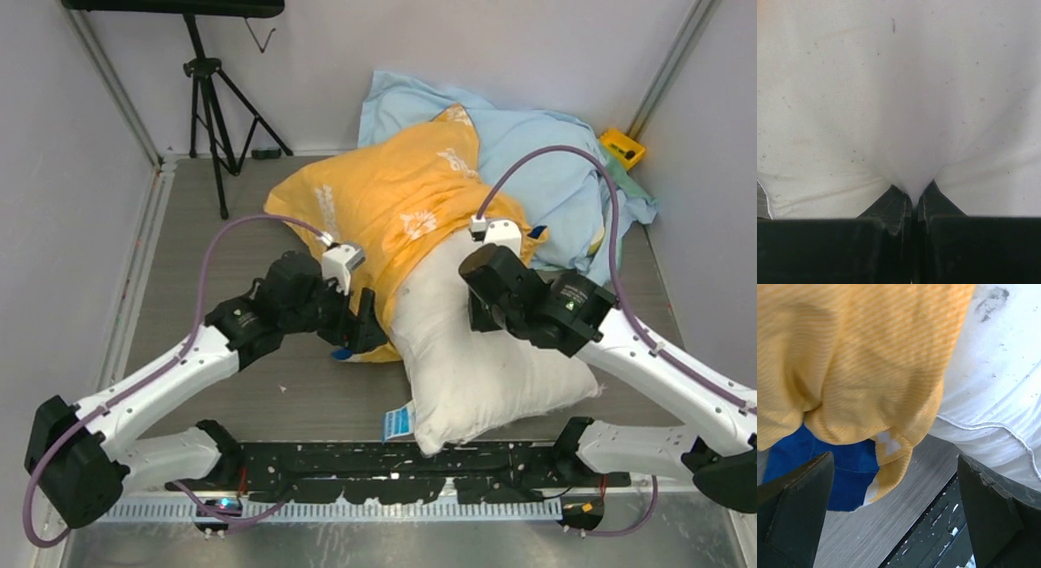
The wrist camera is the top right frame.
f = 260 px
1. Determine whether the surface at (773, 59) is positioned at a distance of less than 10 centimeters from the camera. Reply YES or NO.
NO
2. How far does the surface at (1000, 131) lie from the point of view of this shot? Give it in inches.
Approx. 5.4 inches
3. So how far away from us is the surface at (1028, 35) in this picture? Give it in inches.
Approx. 5.1 inches
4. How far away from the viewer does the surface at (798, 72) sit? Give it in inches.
Approx. 5.5 inches
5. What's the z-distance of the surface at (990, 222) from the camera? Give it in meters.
Approx. 0.033 meters
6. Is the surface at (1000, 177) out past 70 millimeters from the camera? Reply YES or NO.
YES
